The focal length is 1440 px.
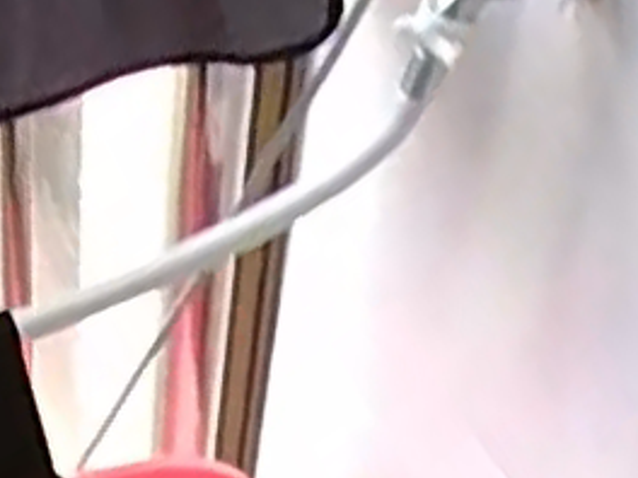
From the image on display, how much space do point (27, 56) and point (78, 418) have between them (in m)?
0.24

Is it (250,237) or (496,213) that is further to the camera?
(496,213)

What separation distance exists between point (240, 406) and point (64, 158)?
331 millimetres

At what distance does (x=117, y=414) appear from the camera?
35.50 inches

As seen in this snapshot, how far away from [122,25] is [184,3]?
0.04 m

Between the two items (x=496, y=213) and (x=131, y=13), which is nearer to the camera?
(x=131, y=13)

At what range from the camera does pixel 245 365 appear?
1.10 m

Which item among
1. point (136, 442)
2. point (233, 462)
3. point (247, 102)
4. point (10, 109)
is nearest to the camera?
point (10, 109)

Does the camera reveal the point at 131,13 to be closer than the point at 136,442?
Yes

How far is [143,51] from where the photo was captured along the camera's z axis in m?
0.78

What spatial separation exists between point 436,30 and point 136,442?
0.40m

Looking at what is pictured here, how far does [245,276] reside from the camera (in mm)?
1051

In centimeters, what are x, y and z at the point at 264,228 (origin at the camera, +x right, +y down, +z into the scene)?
(-2.6, -0.5, 70.2)

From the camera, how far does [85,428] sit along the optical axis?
895mm

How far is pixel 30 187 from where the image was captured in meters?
0.86

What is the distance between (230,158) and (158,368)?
0.16 m

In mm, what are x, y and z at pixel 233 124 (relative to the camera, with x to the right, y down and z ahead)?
(-51, -69, 866)

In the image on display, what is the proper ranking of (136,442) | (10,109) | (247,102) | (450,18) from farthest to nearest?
(136,442) > (247,102) > (10,109) > (450,18)

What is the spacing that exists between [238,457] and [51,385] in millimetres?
303

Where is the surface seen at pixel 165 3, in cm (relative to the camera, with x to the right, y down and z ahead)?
(-8.0, -12.5, 75.9)

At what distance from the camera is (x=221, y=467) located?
108.6 cm

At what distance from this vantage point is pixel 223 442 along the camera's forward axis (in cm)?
110.9

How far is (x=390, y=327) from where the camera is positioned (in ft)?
3.52
